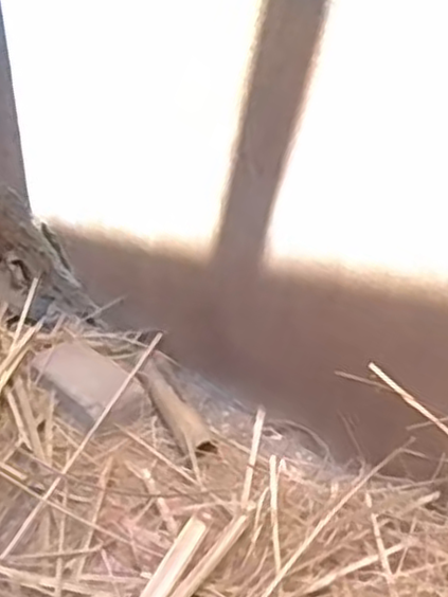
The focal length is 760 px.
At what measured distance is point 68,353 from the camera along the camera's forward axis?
4.476ft

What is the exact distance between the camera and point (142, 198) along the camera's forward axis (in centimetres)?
158.1

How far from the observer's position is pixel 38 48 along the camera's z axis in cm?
129.2

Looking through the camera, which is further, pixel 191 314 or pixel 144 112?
pixel 144 112

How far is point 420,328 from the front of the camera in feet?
3.206

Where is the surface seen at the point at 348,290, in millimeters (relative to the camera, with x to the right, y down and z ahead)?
(166, -9, 1017)

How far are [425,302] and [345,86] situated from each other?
275mm

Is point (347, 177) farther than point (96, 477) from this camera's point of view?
No

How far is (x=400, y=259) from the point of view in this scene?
94.2 centimetres

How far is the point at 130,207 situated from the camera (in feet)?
5.164

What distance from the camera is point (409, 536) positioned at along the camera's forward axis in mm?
983

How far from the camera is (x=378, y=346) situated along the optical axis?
1036 mm

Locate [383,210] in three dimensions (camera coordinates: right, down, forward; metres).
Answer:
(0.191, -0.105, 0.926)

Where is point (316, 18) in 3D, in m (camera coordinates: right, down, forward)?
(0.100, -0.304, 0.854)

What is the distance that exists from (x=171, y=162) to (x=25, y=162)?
305 millimetres

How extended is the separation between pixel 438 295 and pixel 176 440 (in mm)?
504

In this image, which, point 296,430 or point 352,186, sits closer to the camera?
point 352,186

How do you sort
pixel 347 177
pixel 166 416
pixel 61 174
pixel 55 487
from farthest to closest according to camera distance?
1. pixel 61 174
2. pixel 166 416
3. pixel 55 487
4. pixel 347 177

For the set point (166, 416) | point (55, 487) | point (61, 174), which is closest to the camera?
point (55, 487)

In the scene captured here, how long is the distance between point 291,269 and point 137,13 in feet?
2.045

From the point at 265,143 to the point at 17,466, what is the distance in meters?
0.625

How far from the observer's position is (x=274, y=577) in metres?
0.910

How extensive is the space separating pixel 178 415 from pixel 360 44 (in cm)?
64.5
